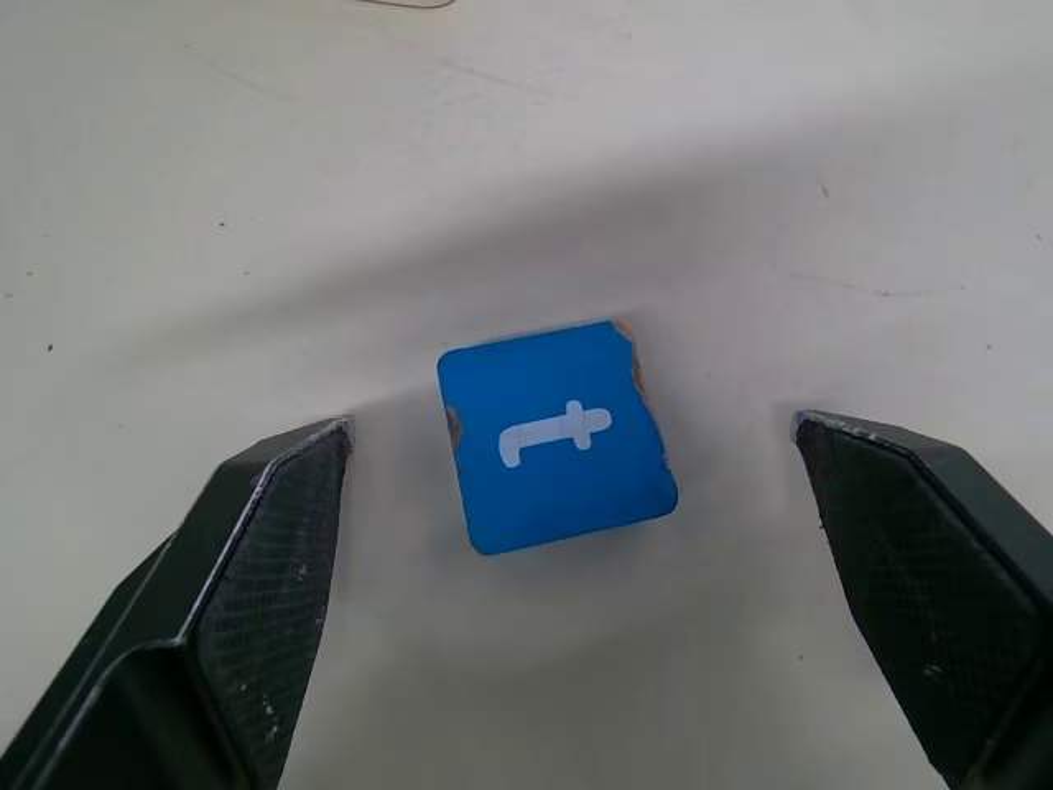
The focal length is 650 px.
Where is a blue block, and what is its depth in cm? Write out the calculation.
Pixel: (553, 432)
Edges: (535, 335), (577, 534)
Size in the image = √((577 - 535)² + (534 - 335)²) = 203 px
Actual size ≈ 3.0 cm
Depth = focal length · actual size / size in the image = 650 · 3.0 / 203 = 9.6 cm
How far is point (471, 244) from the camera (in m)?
0.109
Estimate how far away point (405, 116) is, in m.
0.116
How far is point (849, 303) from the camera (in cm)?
11.2
